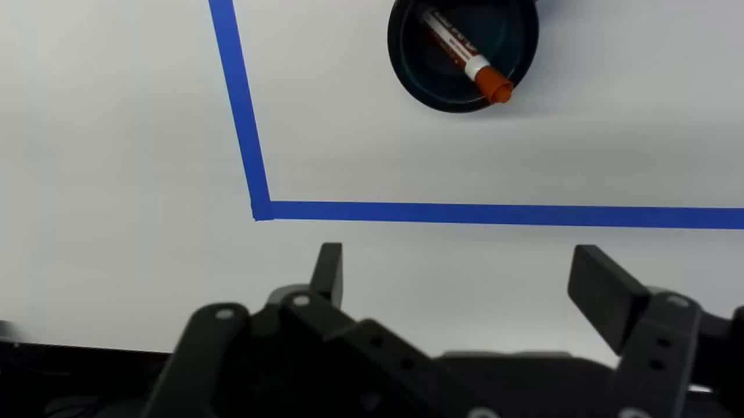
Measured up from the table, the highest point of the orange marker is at 0.112 m.
